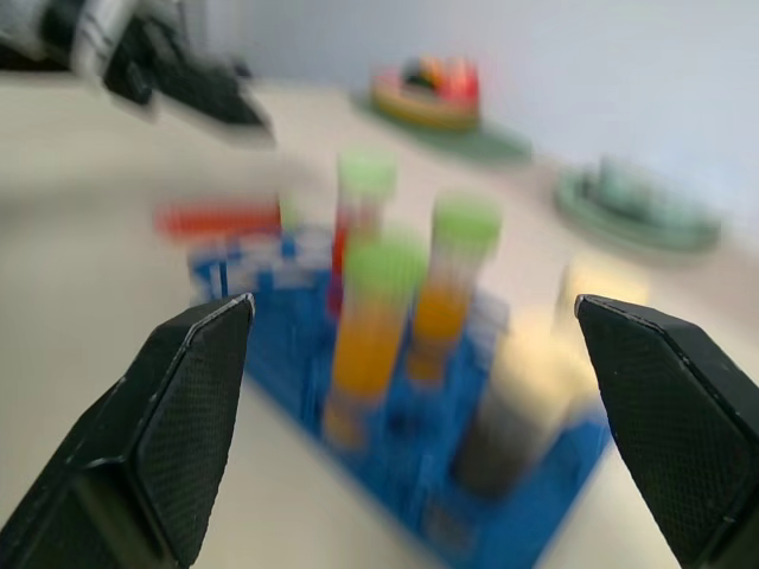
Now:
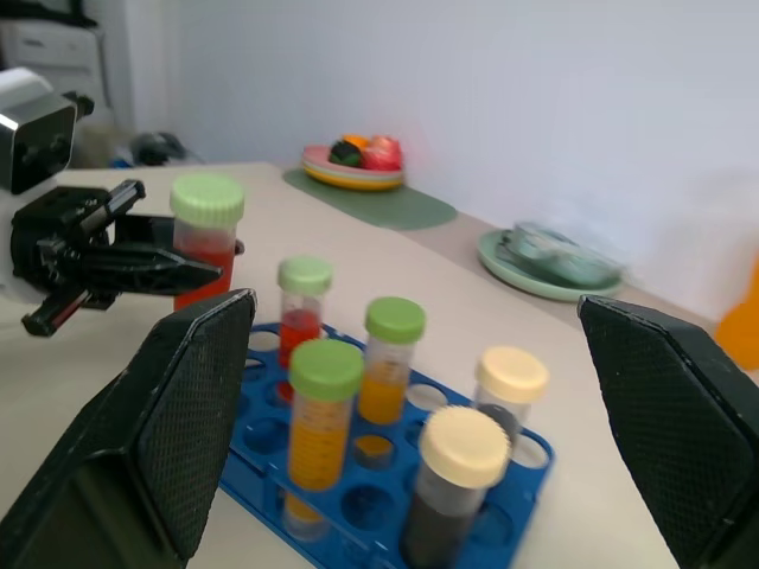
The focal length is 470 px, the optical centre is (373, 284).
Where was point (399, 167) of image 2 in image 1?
[474, 97]
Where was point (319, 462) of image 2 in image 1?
[366, 368]
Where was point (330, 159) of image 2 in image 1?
[400, 87]
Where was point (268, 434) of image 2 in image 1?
[313, 339]
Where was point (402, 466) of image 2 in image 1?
[457, 388]
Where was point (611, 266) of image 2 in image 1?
[711, 210]
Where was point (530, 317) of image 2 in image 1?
[609, 262]
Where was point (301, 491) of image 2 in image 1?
[344, 398]
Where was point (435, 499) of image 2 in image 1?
[499, 417]
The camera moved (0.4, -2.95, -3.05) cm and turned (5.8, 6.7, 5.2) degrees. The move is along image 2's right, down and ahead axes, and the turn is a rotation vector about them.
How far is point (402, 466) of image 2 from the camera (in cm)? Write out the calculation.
In image 1: (457, 388)
Lens distortion: small
With the camera's turn undone = (457, 388) rotated by (-5.8, -6.7, -5.2) degrees = (414, 431)
Disparity in y = 431 − 466 = -35 px
Pixels from centre = 431 − 284 = 147 px
Depth = (focal length × move down − pixels from centre × move ahead) / disparity = (470 × (-2.95) − 147 × (-3.05)) / (-35) = (-1386.5 − (-448.35)) / (-35) = -938.15 / (-35) = 26.8 cm
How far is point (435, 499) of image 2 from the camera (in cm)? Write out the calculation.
In image 1: (499, 417)
Lens distortion: small
With the camera's turn undone = (499, 417) rotated by (-5.8, -6.7, -5.2) degrees = (458, 456)
Disparity in y = 456 − 499 = -43 px
Pixels from centre = 456 − 284 = 172 px
Depth = (focal length × move down − pixels from centre × move ahead) / disparity = (470 × (-2.95) − 172 × (-3.05)) / (-43) = (-1386.5 − (-524.6)) / (-43) = -861.9 / (-43) = 20.0 cm
